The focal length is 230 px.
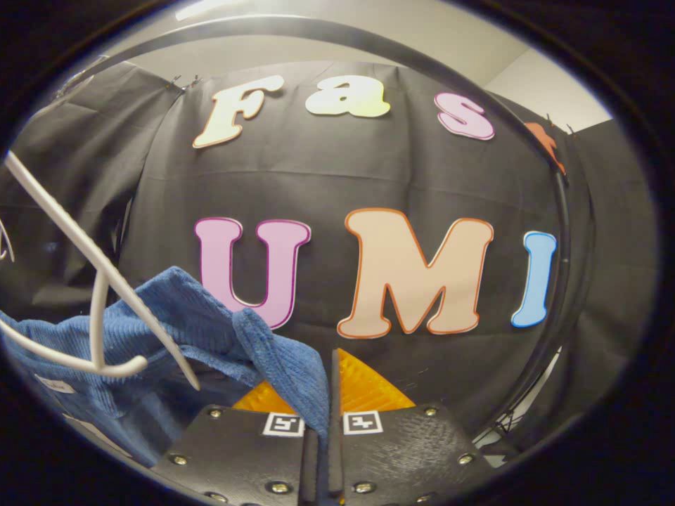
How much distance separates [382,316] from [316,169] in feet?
1.322

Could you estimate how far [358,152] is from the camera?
0.488m

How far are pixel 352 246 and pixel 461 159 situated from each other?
1.285 feet

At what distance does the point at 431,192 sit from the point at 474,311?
0.338 meters

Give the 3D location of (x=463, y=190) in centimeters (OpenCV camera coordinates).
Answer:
(30.6, -17.3, 46.2)

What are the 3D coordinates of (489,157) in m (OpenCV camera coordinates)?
(0.428, -0.304, 0.467)

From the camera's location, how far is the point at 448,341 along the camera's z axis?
454 millimetres

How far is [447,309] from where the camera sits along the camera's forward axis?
45.4cm

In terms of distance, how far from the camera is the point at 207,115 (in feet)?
1.763

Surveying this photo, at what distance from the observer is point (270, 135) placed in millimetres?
510

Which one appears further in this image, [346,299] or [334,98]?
[334,98]

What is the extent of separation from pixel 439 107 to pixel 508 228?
45.1 cm

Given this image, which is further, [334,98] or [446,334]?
[334,98]

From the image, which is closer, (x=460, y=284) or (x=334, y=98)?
(x=460, y=284)

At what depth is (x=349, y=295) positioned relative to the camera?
46.0 cm

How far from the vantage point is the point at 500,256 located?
45.2cm

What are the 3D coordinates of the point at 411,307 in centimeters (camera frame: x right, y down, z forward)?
(16.1, 13.2, 45.3)

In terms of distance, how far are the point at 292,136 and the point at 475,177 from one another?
1.589ft

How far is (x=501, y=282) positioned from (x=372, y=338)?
36.4 cm

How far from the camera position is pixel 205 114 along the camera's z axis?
539 millimetres

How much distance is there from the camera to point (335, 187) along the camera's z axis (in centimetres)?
47.9
